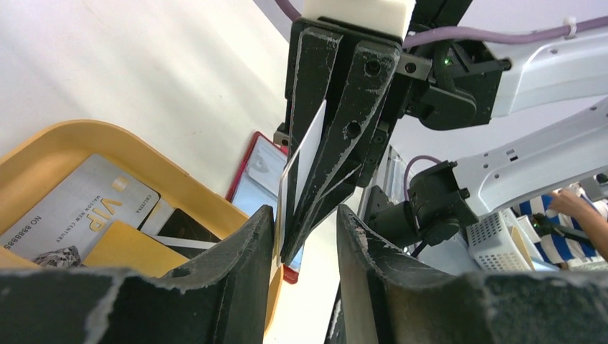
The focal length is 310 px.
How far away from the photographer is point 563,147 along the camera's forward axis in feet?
1.070

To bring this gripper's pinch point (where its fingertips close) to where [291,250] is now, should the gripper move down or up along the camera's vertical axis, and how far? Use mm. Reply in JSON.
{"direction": "down", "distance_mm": 22}

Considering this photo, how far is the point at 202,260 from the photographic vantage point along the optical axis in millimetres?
84

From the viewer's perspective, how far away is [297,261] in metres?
0.325

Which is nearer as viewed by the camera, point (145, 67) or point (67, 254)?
point (67, 254)

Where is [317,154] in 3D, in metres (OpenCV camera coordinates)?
(0.004, -0.010, 0.164)

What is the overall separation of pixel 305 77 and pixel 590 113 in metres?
0.346

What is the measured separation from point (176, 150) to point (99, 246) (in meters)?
0.116

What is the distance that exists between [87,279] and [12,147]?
9.29 inches

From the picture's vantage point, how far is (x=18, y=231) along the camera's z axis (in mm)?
171

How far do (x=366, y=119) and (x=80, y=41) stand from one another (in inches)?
10.66

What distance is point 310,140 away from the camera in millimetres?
154

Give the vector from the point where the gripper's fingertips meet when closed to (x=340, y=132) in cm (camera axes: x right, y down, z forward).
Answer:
(1.8, -4.0, 1.1)

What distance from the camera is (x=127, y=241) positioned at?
0.208m

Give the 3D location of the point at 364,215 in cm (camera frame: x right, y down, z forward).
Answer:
(8.7, 6.6, 48.6)

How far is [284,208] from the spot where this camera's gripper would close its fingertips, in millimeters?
10

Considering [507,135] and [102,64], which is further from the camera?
[507,135]

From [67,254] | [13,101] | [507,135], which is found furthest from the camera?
[507,135]

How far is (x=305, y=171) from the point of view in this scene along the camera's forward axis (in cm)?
16.0

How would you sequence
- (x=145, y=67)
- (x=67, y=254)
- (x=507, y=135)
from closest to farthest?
(x=67, y=254) → (x=145, y=67) → (x=507, y=135)

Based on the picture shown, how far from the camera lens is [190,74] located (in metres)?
0.350

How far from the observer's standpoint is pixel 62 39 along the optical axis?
0.257 meters

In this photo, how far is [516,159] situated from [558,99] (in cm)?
10.1

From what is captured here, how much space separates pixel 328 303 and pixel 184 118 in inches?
9.79

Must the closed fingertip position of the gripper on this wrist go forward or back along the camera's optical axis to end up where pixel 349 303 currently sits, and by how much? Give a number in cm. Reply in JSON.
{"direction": "back", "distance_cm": 5.2}

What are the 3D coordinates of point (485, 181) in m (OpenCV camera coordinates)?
(0.208, 0.010, 0.363)
